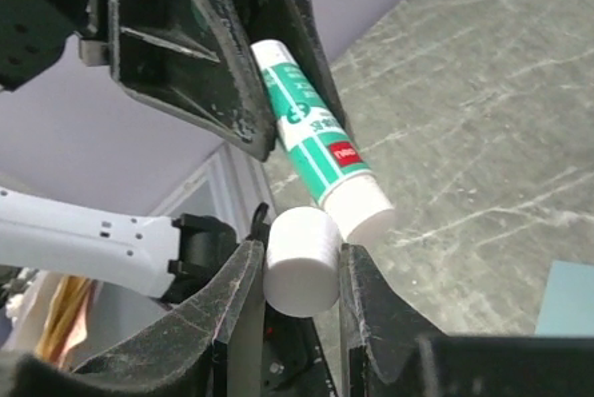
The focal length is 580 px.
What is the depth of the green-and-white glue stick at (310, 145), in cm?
17.4
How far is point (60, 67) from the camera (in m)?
0.708
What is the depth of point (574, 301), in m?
0.445
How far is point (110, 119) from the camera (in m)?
0.776
